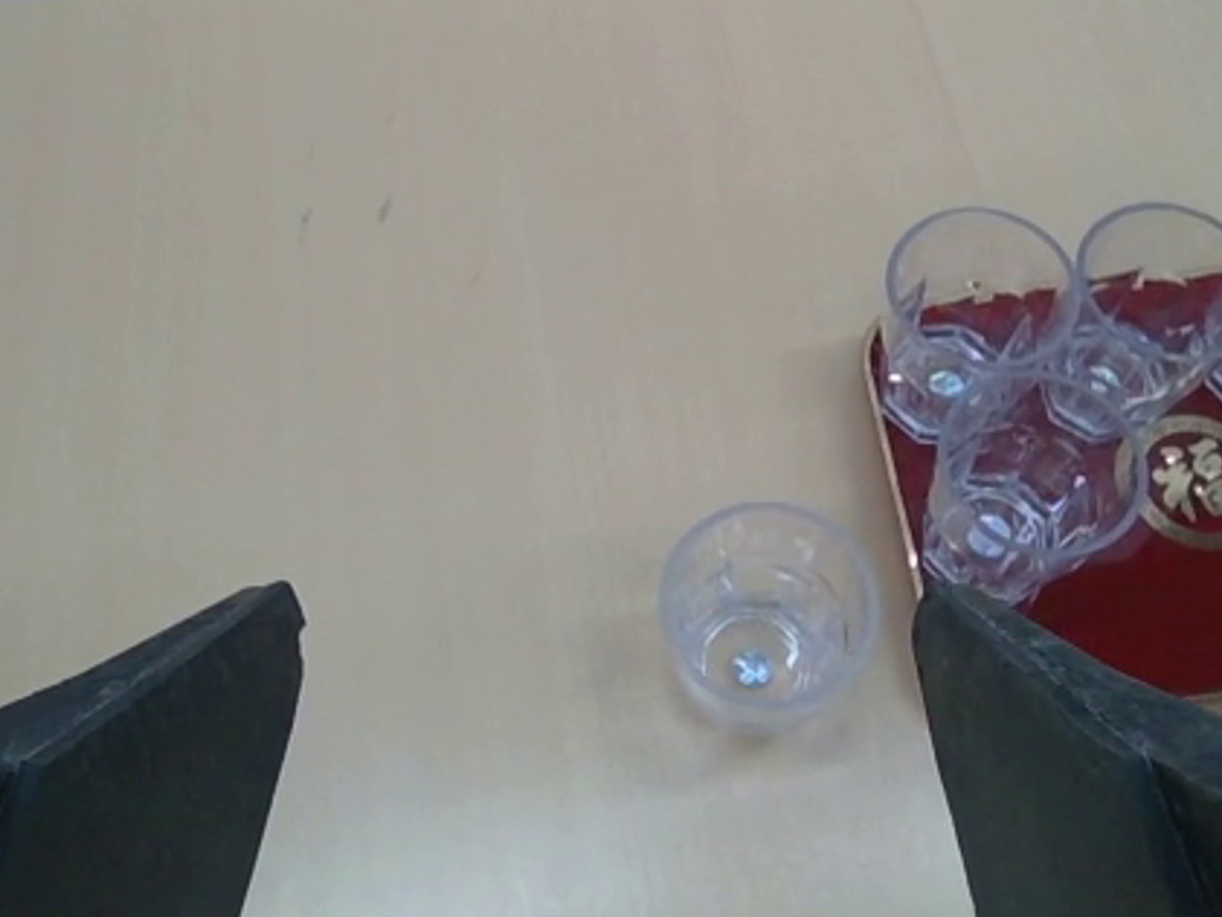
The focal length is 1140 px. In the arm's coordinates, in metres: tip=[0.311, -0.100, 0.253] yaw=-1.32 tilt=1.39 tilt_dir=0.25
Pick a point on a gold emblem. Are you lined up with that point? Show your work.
Gold emblem: at (1208, 488)
Going straight down, the gripper lands at: (640, 894)
Offset right in the picture ≈ 0.212 m
Offset up in the picture ≈ 0.139 m
Picture right, in the arm's axes = (cos(yaw), sin(yaw)) = (cos(-1.32), sin(-1.32)) = (0.248, -0.969)
Picture up, in the arm's axes = (-sin(yaw), cos(yaw)) = (0.969, 0.248)
Move = offset right × picture right + offset up × picture up = 0.212 × (0.248, -0.969) + 0.139 × (0.969, 0.248) = (0.187, -0.171) m
Target = tip + move = (0.311, -0.100) + (0.187, -0.171) = (0.498, -0.271) m
Length of the move = √(0.187² + (-0.171)²) = 0.253 m
Lined up (within 0.02 m)? 0.253 ≥ 0.02, so no
